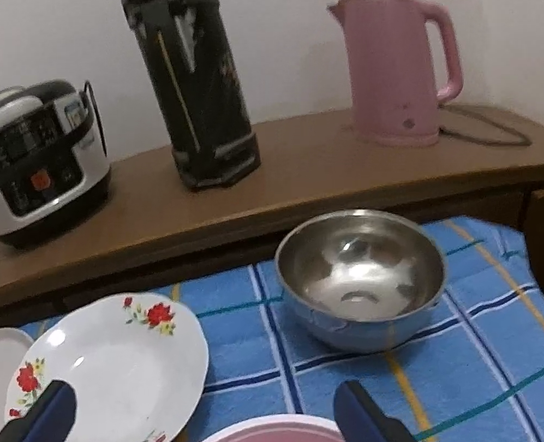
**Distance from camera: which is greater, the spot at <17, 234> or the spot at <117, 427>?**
spot at <17, 234>

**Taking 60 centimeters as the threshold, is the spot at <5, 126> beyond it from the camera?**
no

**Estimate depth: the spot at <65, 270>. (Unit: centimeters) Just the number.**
31.4

